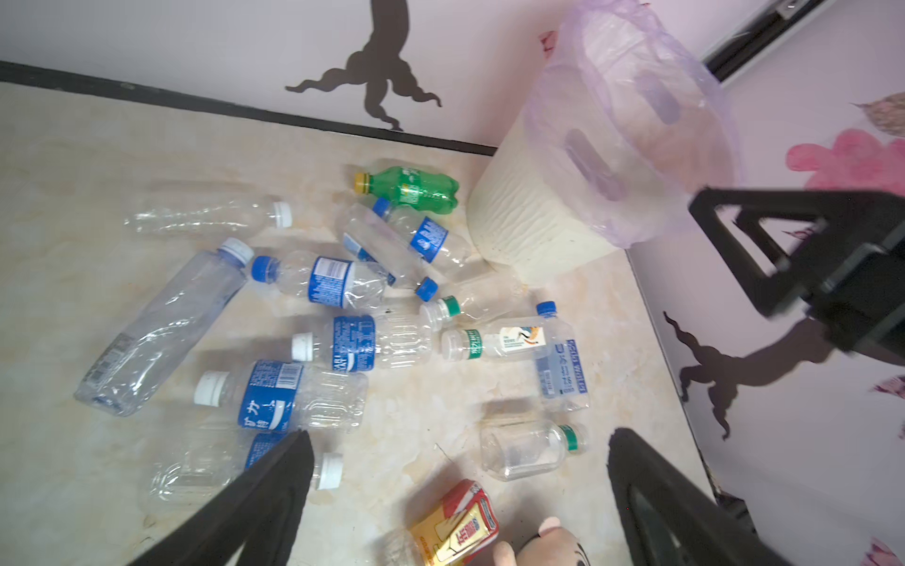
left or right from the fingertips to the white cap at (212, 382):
Left.
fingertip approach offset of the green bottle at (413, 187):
42 cm.
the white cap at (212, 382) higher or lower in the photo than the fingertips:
Higher.
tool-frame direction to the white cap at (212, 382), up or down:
Down.
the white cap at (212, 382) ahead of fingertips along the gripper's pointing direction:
17 cm.
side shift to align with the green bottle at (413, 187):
Left 6 cm.
